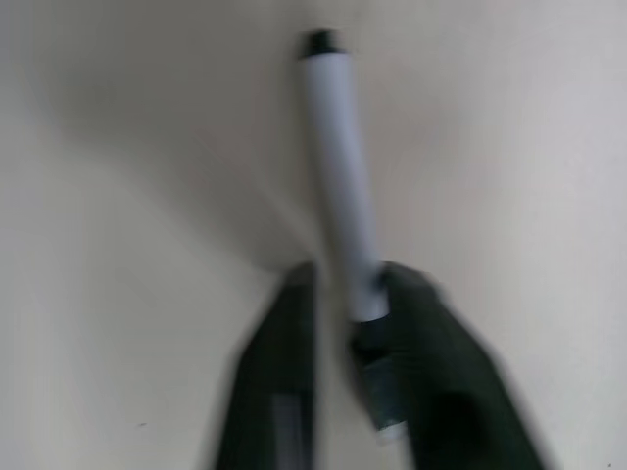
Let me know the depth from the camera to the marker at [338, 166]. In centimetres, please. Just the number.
9.1

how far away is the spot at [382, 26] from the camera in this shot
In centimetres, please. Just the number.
9.2

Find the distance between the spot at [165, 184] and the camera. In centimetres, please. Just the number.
9.6

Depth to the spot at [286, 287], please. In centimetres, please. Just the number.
8.1

